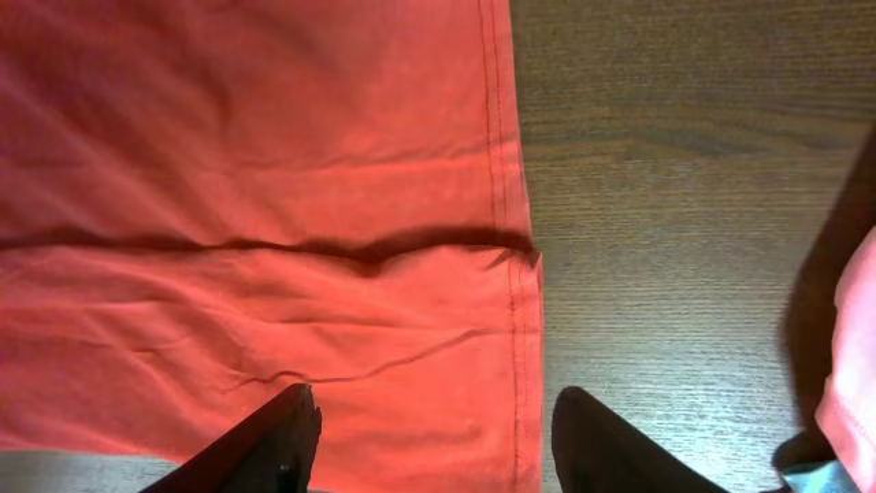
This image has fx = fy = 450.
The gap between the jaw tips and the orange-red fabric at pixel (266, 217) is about 19cm.
